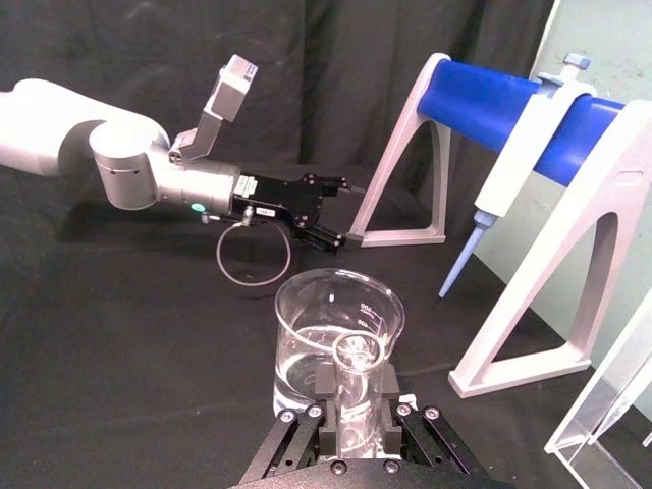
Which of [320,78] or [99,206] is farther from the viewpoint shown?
[320,78]

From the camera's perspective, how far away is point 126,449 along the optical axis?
30.9cm

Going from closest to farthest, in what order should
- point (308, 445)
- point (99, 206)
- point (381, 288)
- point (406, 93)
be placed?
point (308, 445), point (381, 288), point (99, 206), point (406, 93)

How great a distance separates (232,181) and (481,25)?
0.696 metres

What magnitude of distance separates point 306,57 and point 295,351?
707mm

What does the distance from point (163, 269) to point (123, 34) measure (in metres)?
0.494

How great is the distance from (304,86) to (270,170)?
0.191m

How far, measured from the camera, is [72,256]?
506 mm

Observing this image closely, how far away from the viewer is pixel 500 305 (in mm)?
360

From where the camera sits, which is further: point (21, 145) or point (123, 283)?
point (123, 283)

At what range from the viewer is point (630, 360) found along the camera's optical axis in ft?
0.947

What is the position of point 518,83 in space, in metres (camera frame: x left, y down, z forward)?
(-0.186, -0.157, 0.385)

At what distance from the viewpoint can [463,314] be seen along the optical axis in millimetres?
512

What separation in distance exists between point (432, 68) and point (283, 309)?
38.3 centimetres

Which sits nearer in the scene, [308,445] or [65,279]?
[308,445]

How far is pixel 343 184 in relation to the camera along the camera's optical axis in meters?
0.493

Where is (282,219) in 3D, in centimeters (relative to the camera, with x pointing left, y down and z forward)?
(4.8, -2.9, 45.6)

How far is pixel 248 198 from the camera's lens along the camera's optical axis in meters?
0.441

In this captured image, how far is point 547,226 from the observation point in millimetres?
325

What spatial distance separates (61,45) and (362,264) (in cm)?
66.9

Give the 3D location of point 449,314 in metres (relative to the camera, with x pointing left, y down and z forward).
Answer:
(-0.158, 0.088, 0.509)

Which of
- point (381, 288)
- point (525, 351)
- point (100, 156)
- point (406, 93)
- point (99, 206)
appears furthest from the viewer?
point (406, 93)

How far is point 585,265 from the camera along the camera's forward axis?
79.7 cm
